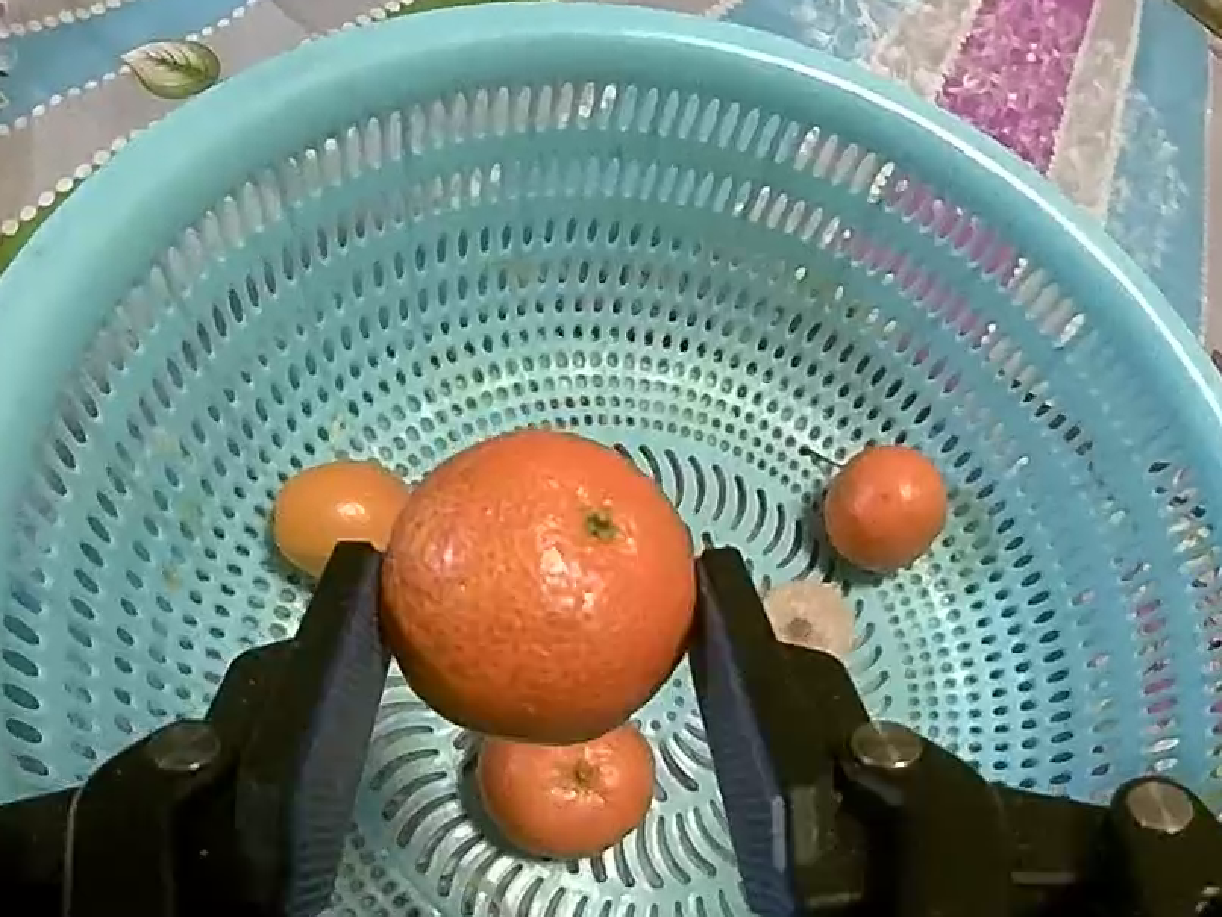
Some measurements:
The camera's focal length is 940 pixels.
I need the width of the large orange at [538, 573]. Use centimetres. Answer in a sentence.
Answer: The large orange at [538, 573] has a width of 3.6 centimetres.
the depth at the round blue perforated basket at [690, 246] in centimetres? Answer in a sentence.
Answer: The z-distance from the camera to the round blue perforated basket at [690, 246] is 30.8 centimetres.
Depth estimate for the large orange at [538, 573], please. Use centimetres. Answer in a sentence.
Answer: The large orange at [538, 573] is at a depth of 10.1 centimetres.
